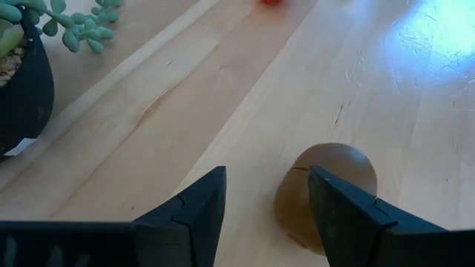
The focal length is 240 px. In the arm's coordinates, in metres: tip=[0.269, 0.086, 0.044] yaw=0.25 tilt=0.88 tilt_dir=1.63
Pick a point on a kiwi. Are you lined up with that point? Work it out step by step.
Kiwi: at (295, 204)
Spot straight below the gripper: (238, 203)
Offset right in the picture ≈ 0.024 m
Offset up in the picture ≈ -0.007 m
Picture right, in the arm's axes = (cos(yaw), sin(yaw)) = (cos(0.25), sin(0.25)) = (0.969, 0.247)
Picture up, in the arm's axes = (-sin(yaw), cos(yaw)) = (-0.247, 0.969)
Move = offset right × picture right + offset up × picture up = 0.024 × (0.969, 0.247) + (-0.007) × (-0.247, 0.969) = (0.025, -0.001) m
Goal = tip + move = (0.269, 0.086) + (0.025, -0.001) = (0.294, 0.085) m
Distance to move = √(0.025² + (-0.001)²) = 0.025 m
Lined up (within 0.02 m)? 0.025 ≥ 0.02, so no
